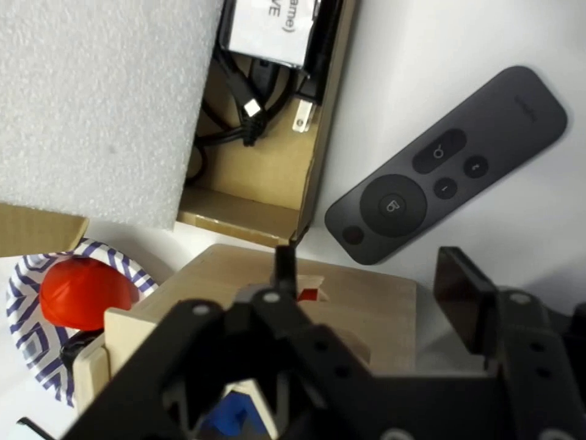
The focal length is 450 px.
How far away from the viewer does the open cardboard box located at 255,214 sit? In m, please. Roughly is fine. The camera is 0.28 m from the open cardboard box located at 255,214.
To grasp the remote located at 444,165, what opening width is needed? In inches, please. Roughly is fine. Maybe 2 in.
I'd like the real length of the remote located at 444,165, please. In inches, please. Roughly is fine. 6 in, roughly.
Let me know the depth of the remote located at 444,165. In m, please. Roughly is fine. Roughly 0.26 m.
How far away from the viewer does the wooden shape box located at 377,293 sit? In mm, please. I'd estimate 263 mm.
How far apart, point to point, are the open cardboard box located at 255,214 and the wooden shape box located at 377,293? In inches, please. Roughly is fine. Around 3 in.
